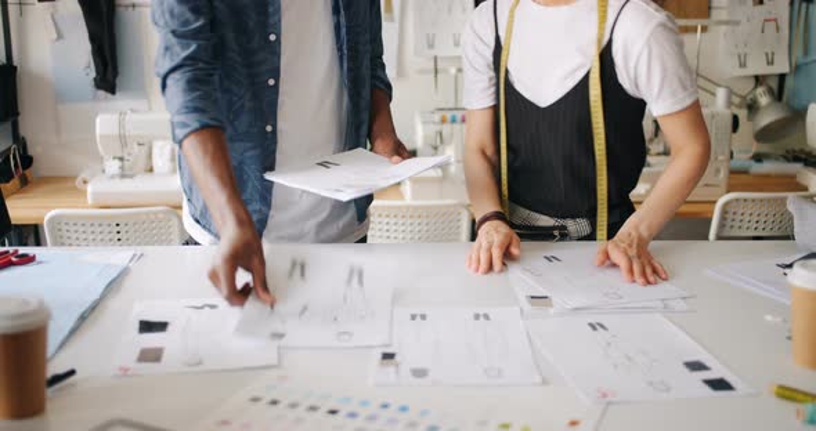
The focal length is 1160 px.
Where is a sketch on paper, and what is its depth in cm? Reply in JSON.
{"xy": [632, 358], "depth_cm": 165.3}
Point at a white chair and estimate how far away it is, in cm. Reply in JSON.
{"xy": [114, 228], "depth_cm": 280.8}
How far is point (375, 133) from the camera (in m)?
2.297
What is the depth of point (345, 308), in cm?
179.5
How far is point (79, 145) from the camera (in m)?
4.120
